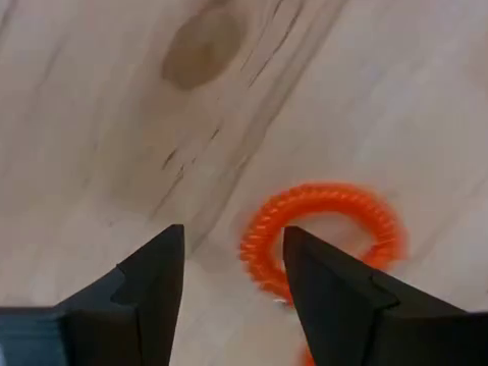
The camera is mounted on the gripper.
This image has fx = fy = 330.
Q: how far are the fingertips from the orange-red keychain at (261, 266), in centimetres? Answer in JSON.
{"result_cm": 1.7}

